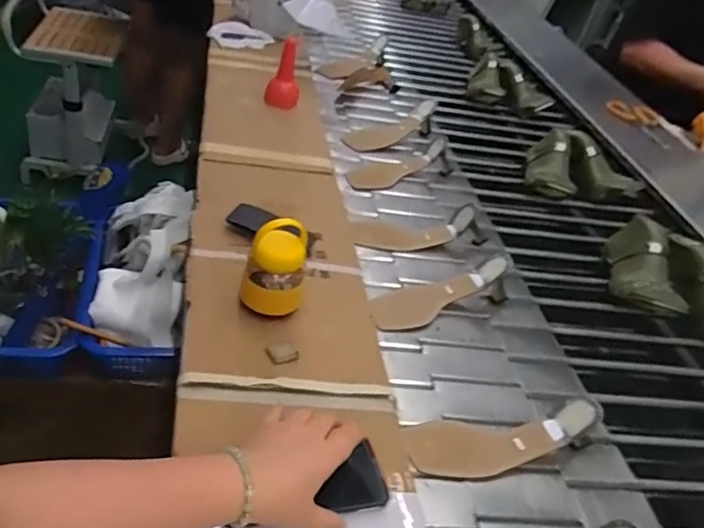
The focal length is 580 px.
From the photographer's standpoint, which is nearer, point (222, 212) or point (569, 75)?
point (222, 212)

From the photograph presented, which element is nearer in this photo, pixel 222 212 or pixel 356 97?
pixel 222 212

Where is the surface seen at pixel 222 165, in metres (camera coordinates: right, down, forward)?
(-0.220, -0.164, 0.947)

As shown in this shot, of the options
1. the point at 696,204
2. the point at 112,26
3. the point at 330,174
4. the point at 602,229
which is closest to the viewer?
the point at 330,174

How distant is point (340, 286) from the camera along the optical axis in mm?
819

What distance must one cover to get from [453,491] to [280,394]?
0.713 feet

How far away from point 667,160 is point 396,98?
661 mm

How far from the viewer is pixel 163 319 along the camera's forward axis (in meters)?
0.889

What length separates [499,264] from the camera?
89.5 centimetres

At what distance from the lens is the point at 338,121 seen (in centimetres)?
128.4

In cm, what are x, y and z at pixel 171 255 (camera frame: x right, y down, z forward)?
(-30.0, -1.4, 91.3)

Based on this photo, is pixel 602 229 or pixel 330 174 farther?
pixel 602 229

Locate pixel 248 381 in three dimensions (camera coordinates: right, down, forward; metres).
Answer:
(-0.119, 0.133, 0.639)

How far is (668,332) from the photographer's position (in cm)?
99.9

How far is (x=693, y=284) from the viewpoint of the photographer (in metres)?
1.003

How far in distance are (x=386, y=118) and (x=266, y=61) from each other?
305mm

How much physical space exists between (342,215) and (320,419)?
18.96 inches

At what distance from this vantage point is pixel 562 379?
83.1cm

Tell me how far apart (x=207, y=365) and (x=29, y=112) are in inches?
60.37

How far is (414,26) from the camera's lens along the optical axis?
2006 mm

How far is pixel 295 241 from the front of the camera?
701 mm

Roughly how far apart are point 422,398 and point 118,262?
541mm

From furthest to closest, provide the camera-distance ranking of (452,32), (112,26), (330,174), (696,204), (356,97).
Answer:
(452,32), (112,26), (696,204), (356,97), (330,174)
